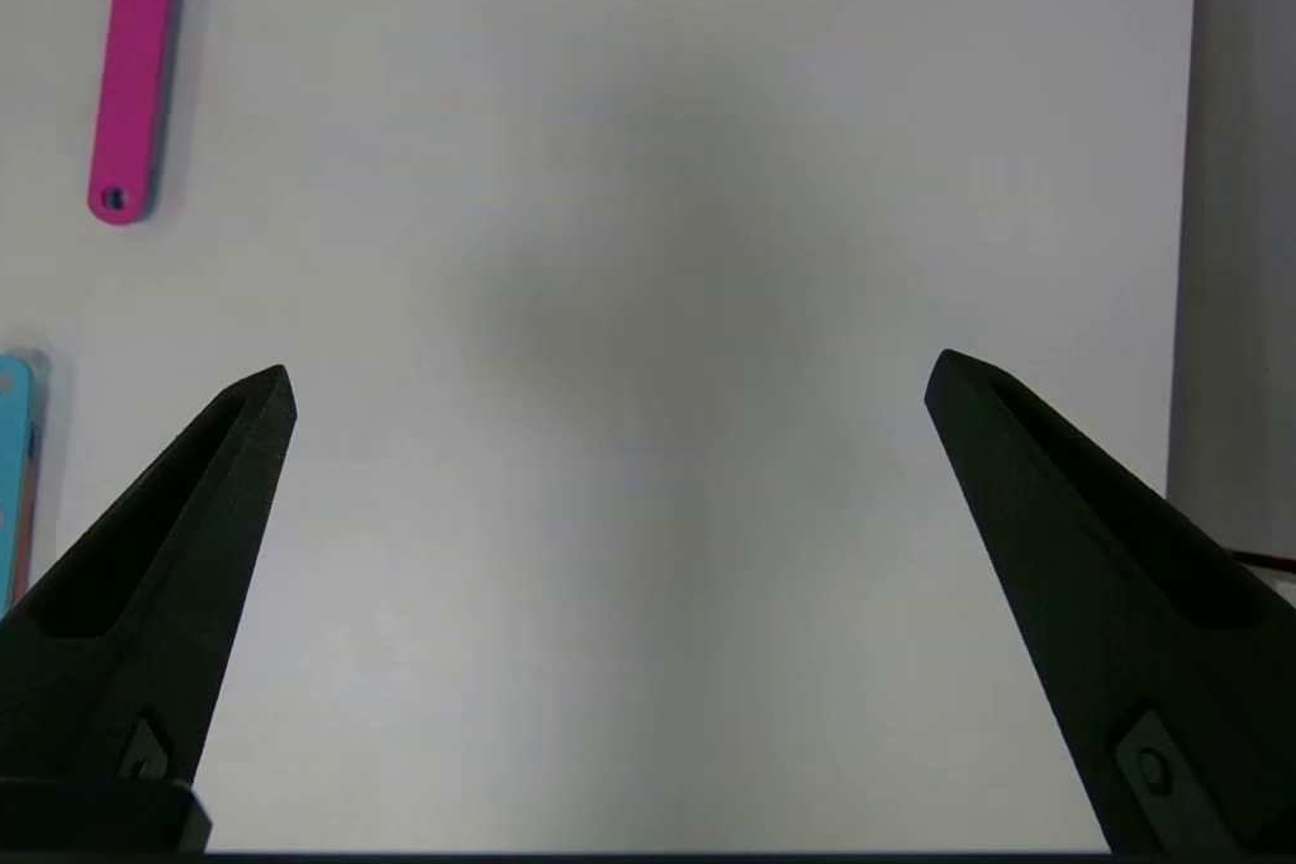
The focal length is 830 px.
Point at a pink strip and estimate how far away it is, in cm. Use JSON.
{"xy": [122, 165], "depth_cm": 29.5}
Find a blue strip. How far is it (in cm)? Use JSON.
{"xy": [4, 378], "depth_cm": 30.0}
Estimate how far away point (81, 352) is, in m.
0.307
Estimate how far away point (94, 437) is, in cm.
30.7
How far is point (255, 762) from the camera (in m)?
0.306
